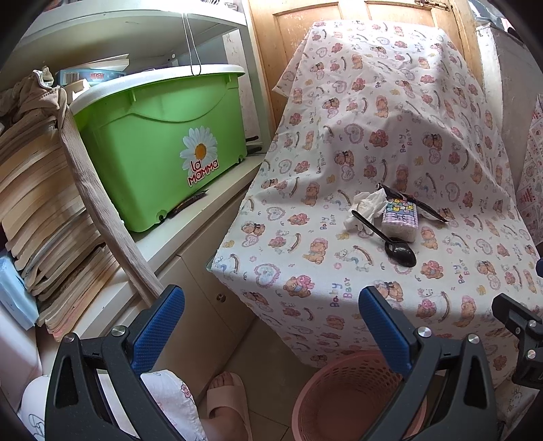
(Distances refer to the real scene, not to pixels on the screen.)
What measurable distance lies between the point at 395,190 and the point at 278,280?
0.248 metres

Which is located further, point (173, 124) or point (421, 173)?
point (173, 124)

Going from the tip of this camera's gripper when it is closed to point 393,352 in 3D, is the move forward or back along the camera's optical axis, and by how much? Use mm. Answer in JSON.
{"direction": "back", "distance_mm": 69}

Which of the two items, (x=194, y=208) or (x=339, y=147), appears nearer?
(x=339, y=147)

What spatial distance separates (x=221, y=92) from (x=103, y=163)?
0.303 m

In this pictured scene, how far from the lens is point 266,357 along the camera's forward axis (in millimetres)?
521

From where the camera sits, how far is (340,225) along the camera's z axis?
29.4 centimetres

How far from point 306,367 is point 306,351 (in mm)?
167

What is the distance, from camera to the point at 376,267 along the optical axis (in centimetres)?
21.9

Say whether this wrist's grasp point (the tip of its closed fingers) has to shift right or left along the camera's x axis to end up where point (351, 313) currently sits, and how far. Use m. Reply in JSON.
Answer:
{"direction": "right", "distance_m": 0.088}

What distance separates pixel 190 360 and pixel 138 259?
0.915 feet

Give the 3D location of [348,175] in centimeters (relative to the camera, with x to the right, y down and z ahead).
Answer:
(13.5, -8.7, 33.4)

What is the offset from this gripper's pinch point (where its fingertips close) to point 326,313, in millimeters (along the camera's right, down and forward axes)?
(65, 65, 86)

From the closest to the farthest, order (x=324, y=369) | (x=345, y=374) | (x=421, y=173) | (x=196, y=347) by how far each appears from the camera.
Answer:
(x=421, y=173), (x=324, y=369), (x=345, y=374), (x=196, y=347)

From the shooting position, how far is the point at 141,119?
0.834ft

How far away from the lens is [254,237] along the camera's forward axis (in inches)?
12.14

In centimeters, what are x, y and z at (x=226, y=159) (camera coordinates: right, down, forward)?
(-10.7, -16.7, 49.1)

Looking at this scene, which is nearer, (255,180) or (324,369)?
(324,369)

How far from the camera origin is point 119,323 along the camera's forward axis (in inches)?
8.96

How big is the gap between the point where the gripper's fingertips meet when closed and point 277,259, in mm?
132

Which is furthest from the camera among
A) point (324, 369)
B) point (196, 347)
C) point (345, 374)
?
point (196, 347)

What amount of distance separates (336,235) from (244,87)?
0.535 meters

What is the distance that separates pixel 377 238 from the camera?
257 millimetres

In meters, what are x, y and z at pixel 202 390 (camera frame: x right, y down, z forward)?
(-0.183, 0.445, 0.411)

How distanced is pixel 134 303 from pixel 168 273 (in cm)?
8.1

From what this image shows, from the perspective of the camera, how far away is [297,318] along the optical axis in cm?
25.9

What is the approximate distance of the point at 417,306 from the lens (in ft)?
0.535
